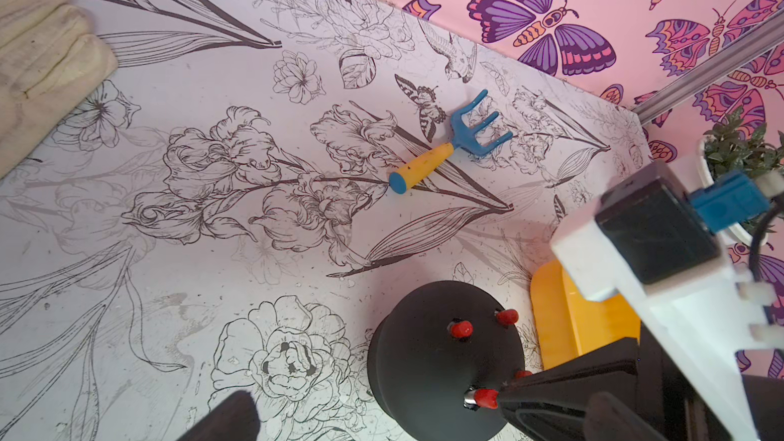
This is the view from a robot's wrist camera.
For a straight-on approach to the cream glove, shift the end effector 29 cm left and 7 cm up.
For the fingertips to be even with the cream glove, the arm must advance 21 cm.
